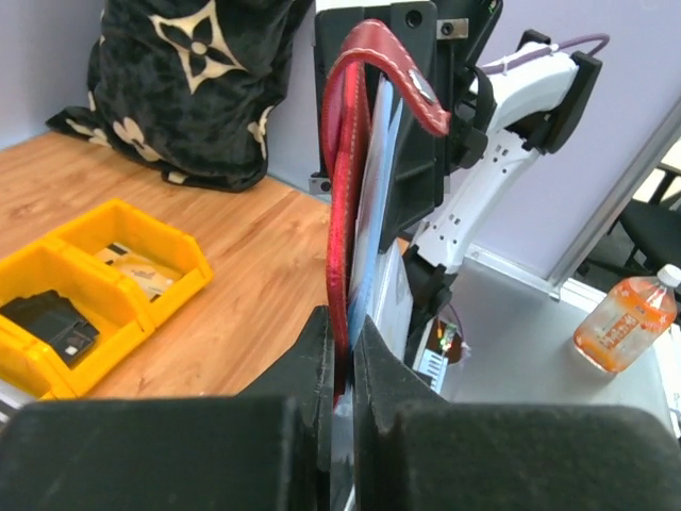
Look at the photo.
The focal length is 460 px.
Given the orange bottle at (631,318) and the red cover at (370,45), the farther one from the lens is the orange bottle.
